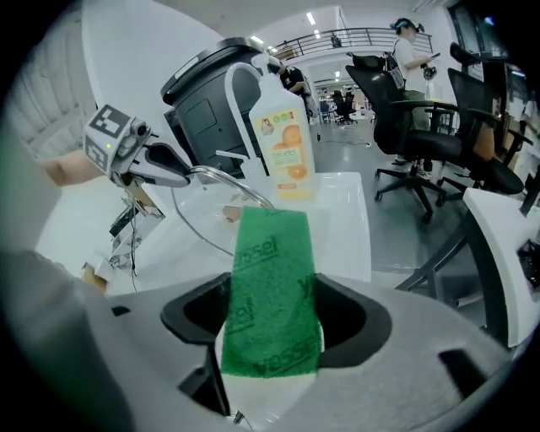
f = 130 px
> What's the camera depth reading for the spot at pixel (x=298, y=101)? (Unit: m) Round it.
0.16 m
> does the camera sit more than 0.3 m from the spot at pixel (x=165, y=246)
(yes/no)
Yes
> farther from camera: the spot at pixel (x=191, y=190) than the spot at pixel (x=258, y=107)? (yes/no)
Yes
> Camera-to-spot at pixel (x=292, y=194) range? (Unit: m) Round it.
0.28 m
